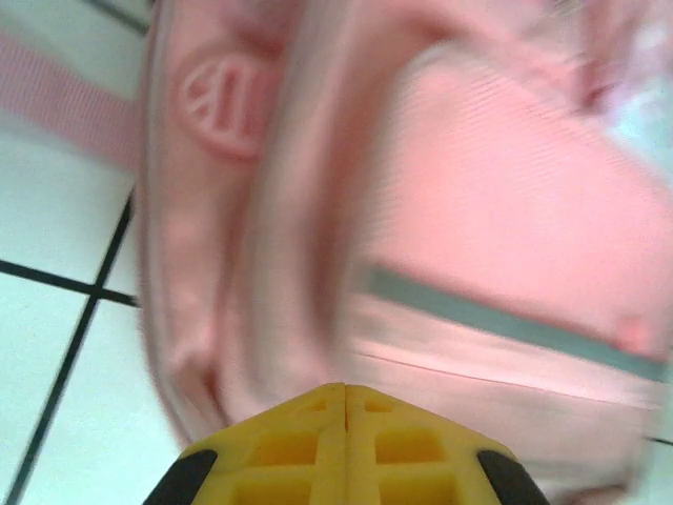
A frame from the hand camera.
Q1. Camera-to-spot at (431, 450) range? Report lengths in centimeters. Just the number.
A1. 7.0

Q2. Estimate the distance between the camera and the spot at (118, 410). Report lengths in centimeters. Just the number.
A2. 15.6

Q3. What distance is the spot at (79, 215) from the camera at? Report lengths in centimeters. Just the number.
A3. 14.8

